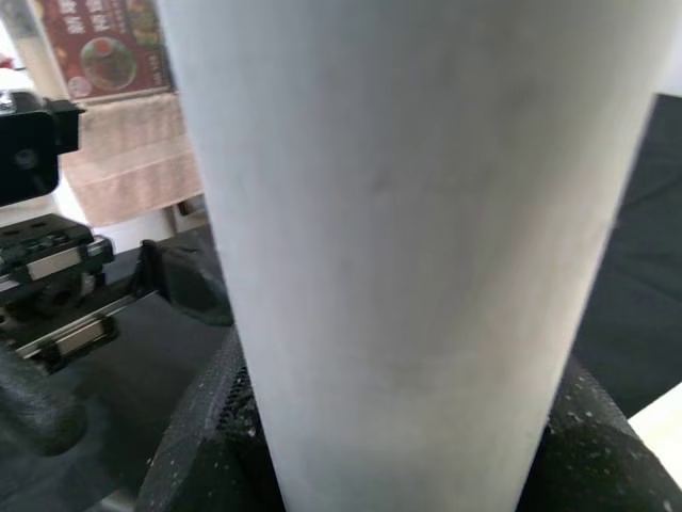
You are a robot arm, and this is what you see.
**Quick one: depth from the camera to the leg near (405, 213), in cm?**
~4.4 centimetres.

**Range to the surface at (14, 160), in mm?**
~175 millimetres.

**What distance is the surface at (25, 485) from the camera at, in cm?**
~18.3 centimetres.

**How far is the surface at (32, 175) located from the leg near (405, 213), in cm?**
~19.9 centimetres.

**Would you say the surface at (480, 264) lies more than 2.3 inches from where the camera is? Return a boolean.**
False

